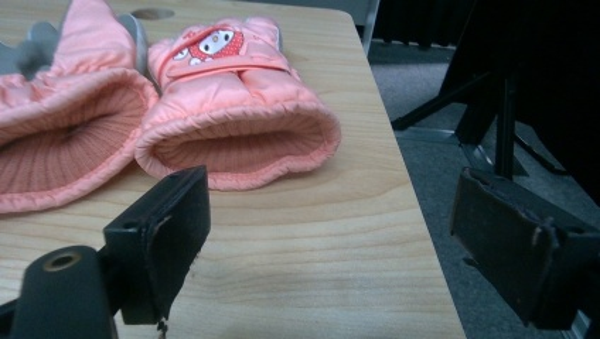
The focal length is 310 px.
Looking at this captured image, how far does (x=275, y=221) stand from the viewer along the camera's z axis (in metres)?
0.154

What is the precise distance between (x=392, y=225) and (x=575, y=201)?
135.2 centimetres

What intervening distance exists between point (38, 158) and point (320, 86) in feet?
0.644

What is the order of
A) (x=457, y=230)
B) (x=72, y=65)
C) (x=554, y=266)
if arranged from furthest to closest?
1. (x=72, y=65)
2. (x=457, y=230)
3. (x=554, y=266)

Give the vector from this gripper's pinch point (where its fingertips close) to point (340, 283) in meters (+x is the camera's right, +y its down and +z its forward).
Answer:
(0.009, 0.041, 0.020)

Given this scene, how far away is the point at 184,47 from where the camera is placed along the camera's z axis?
21.0cm

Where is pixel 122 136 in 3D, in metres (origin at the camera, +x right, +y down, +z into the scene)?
(-0.088, -0.017, 0.153)

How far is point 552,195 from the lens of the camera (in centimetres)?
112.0

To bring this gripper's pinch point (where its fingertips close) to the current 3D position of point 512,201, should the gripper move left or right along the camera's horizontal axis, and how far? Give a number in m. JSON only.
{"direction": "right", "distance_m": 0.042}

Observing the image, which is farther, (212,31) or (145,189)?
(212,31)

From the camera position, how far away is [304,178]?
178mm

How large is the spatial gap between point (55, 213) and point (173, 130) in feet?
0.246

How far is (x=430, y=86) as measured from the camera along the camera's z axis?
1.630 m

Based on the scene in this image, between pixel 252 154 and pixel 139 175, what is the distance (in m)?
0.065

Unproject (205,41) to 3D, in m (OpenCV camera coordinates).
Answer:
(-0.064, -0.089, 0.211)

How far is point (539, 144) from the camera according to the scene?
52.07 inches

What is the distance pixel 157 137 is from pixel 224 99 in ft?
0.109

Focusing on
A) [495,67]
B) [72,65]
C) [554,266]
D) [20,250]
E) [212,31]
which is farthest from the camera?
[495,67]

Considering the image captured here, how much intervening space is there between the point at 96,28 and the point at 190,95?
0.356 ft

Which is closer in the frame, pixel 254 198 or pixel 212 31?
pixel 254 198

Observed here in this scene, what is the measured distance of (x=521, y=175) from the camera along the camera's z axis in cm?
118.7

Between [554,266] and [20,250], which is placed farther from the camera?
[20,250]

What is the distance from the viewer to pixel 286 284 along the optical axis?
13.0cm

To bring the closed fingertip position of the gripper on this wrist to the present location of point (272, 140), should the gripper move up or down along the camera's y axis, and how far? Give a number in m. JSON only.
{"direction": "up", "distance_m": 0.024}

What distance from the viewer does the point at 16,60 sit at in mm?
171

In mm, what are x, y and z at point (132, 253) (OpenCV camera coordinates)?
(-34, 17, 62)

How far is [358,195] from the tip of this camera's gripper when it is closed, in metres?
0.064
